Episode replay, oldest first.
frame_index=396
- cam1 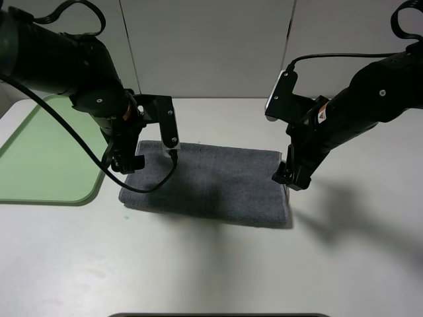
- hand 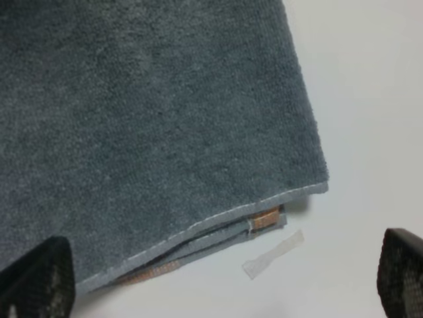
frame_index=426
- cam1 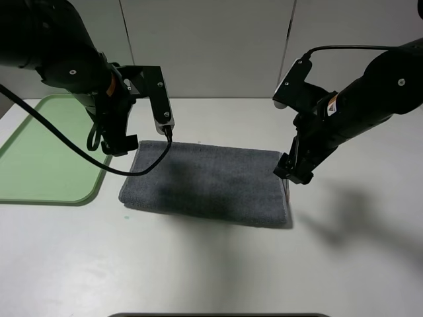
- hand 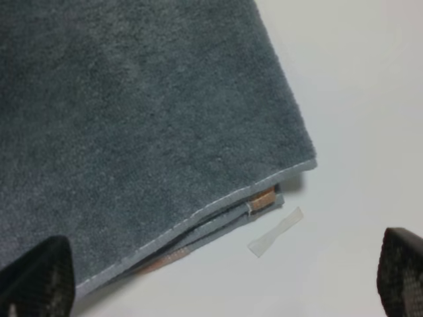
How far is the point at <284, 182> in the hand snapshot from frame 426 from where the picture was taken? 25.2 cm
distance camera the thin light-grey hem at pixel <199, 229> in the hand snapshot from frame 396 20.3 cm
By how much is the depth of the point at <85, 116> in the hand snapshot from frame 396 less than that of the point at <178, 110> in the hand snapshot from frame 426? 3.2 cm
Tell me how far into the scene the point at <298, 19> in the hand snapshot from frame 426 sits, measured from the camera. 25.7 cm
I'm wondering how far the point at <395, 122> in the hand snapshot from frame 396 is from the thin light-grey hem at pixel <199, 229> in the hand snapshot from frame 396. 15.0 cm
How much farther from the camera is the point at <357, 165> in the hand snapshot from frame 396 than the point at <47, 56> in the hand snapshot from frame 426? 5.1 cm
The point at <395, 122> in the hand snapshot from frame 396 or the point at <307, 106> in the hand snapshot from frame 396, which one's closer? The point at <307, 106> in the hand snapshot from frame 396
